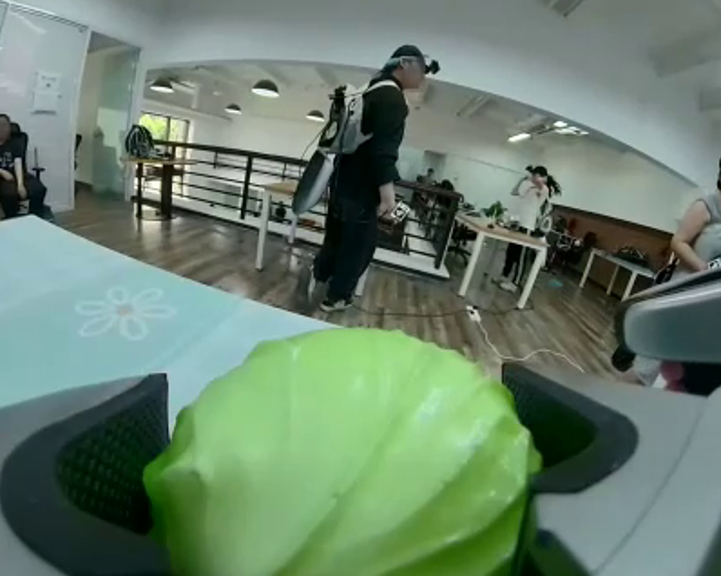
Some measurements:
<question>Is the separation between the surface at (229, 221) and the camera under 7 meters? Return JSON.</question>
<answer>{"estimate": true}</answer>
<question>depth of the surface at (230, 287)
Answer in meters. Return JSON.</question>
<answer>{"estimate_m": 1.87}</answer>
<question>Looking at this photo, what's the depth of the surface at (533, 104) in meters? Return JSON.</question>
<answer>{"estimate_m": 2.21}</answer>
<question>Need the farther of the surface at (499, 11) and the surface at (230, 308) from the camera. Return JSON.</question>
<answer>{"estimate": "surface at (499, 11)"}</answer>
<question>What's the length of the vector from the surface at (229, 221) to the surface at (533, 104) in meters? Return JSON.</question>
<answer>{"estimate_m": 3.80}</answer>
<question>Compute the depth of the surface at (238, 31) in camera coordinates. Answer in meters. Return JSON.</question>
<answer>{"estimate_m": 2.09}</answer>
<question>Guess how far the surface at (553, 308) is from the lens. Answer in meters. Return JSON.</question>
<answer>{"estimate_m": 3.00}</answer>
